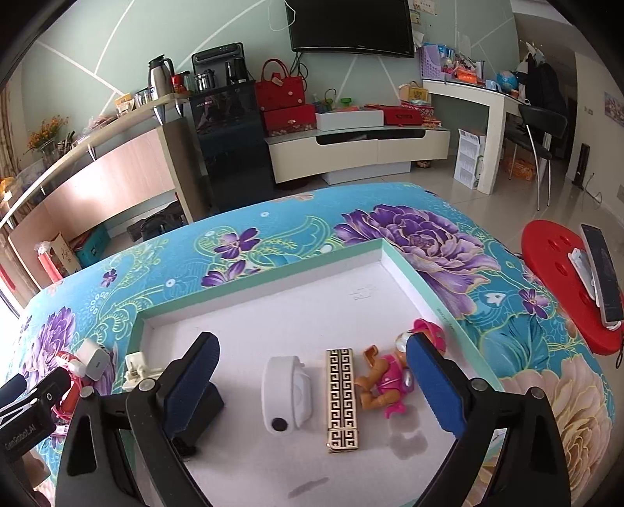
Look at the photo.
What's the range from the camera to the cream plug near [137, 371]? roughly 145 millimeters
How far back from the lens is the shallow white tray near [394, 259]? roughly 239 millimeters
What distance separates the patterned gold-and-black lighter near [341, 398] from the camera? roughly 147 millimeters
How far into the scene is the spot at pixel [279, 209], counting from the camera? roughly 368 millimeters
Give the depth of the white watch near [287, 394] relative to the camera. roughly 126 millimeters
